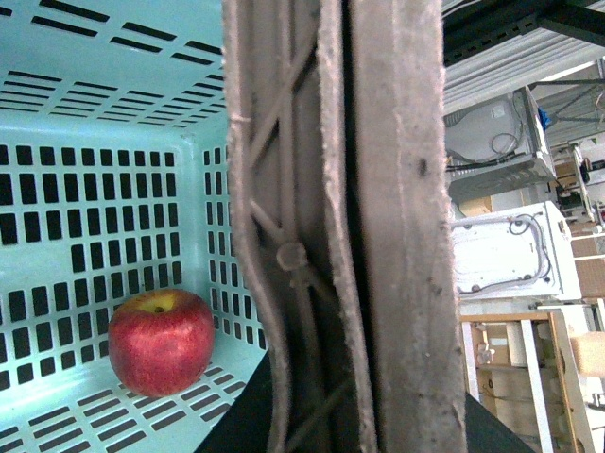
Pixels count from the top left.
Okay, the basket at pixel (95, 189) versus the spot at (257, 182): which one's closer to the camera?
The spot at (257, 182) is nearer the lens.
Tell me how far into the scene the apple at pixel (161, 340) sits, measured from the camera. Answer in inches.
The camera is 10.4 inches from the apple at pixel (161, 340).
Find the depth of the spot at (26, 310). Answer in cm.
27.1 centimeters, roughly.
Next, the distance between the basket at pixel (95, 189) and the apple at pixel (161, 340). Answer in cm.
The distance is about 13.0 centimeters.
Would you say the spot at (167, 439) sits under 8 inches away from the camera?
no
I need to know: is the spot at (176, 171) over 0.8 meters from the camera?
no
